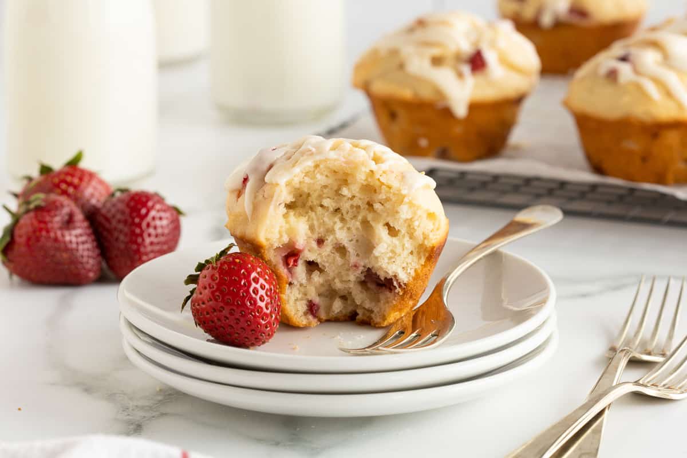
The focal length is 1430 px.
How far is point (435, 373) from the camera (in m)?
0.48
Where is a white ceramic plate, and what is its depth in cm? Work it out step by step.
Pixel: (332, 379)
Edges: (123, 334), (535, 348)
Apparent size = √((535 − 123)² + (348 − 334)²) = 412 px
Actual size ≈ 13.8 cm
Distance from the camera = focal length × actual size ÷ apparent size = 1430 × 13.8 ÷ 412 = 47.9 cm
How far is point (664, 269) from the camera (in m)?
0.67
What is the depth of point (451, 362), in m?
0.48
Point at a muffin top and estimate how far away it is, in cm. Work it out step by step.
Pixel: (301, 158)
Edges: (225, 186), (431, 178)
Apparent size = √((431 − 225)² + (186 − 178)²) = 206 px
Actual size ≈ 7.8 cm
Distance from the camera = focal length × actual size ÷ apparent size = 1430 × 7.8 ÷ 206 = 54.1 cm
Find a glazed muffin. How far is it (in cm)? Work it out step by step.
Pixel: (338, 229)
Edges: (231, 177), (430, 272)
Apparent size = √((430 − 231)² + (272 − 177)²) = 221 px
Actual size ≈ 8.5 cm
Distance from the camera = focal length × actual size ÷ apparent size = 1430 × 8.5 ÷ 221 = 55.0 cm
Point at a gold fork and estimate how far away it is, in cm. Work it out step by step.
Pixel: (436, 308)
Edges: (351, 354), (549, 205)
Apparent size = √((549 − 351)² + (354 − 205)²) = 248 px
Actual size ≈ 9.4 cm
Distance from the camera = focal length × actual size ÷ apparent size = 1430 × 9.4 ÷ 248 = 54.2 cm
